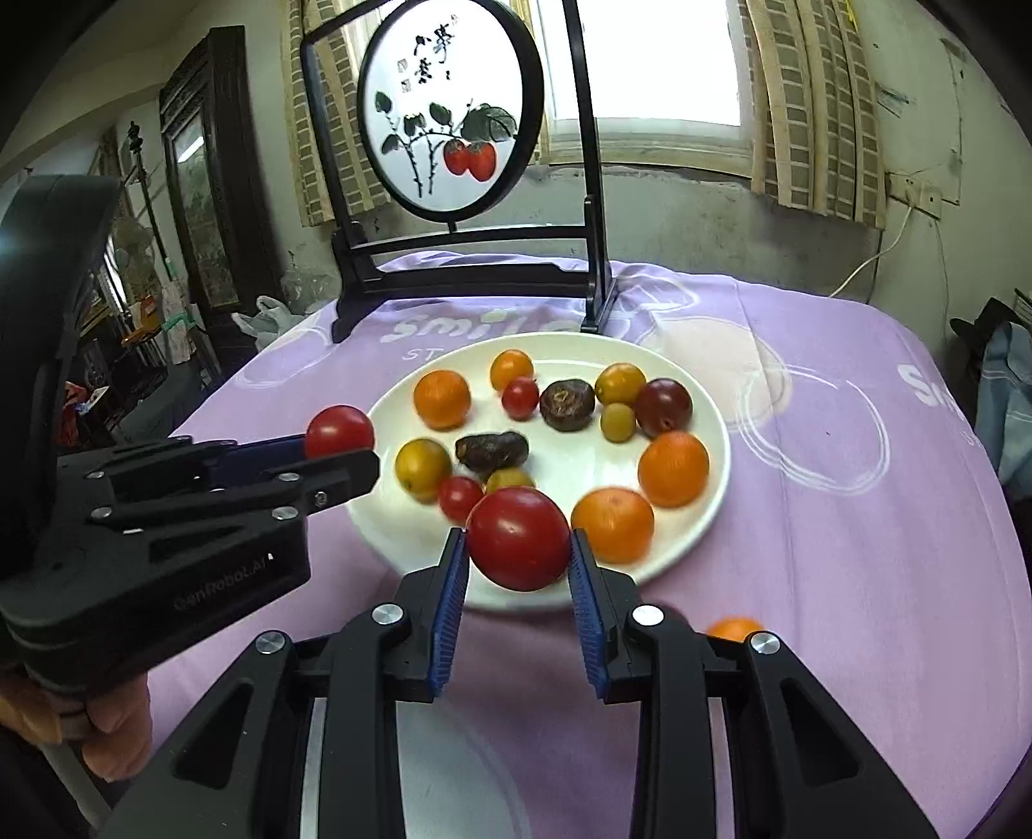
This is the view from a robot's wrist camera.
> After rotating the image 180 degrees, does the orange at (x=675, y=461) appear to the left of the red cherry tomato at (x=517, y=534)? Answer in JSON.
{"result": "yes"}
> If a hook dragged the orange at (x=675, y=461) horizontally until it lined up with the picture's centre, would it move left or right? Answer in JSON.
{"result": "left"}
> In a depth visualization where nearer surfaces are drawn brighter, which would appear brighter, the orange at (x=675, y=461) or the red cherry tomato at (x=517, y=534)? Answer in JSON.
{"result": "the red cherry tomato"}
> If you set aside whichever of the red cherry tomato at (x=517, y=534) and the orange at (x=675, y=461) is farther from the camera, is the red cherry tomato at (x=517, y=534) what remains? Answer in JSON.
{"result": "yes"}
